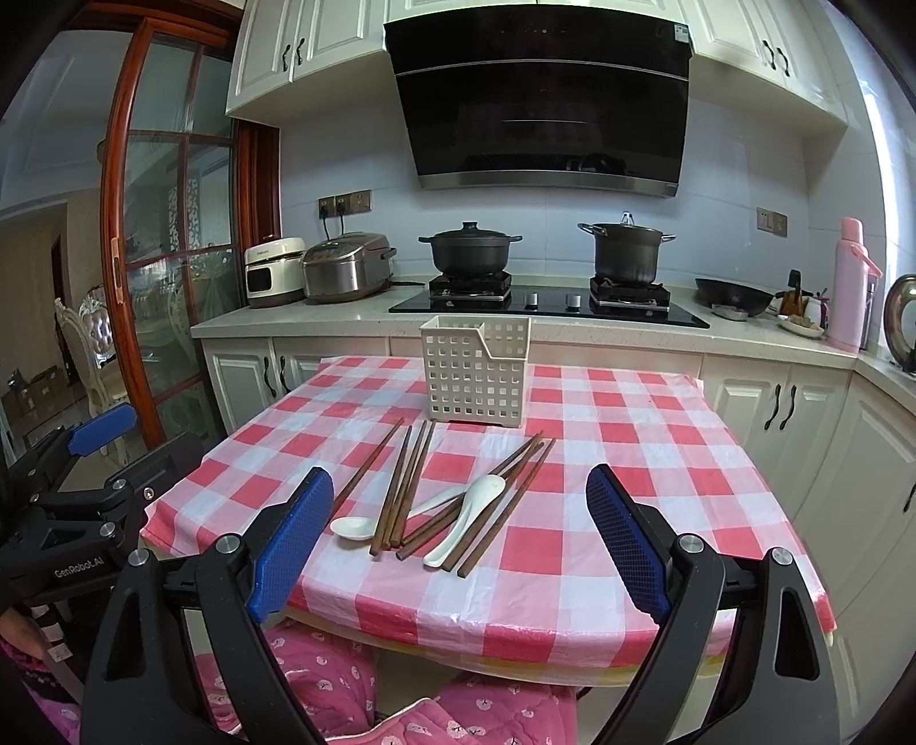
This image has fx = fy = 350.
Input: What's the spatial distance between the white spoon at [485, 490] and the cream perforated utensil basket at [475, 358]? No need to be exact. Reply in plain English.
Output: About 19 centimeters, straight-line.
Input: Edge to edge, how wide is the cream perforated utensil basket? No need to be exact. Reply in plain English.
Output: The cream perforated utensil basket: about 14 centimeters.
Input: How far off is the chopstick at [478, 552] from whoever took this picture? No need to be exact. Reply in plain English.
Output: The camera is 30 centimeters from the chopstick at [478, 552].
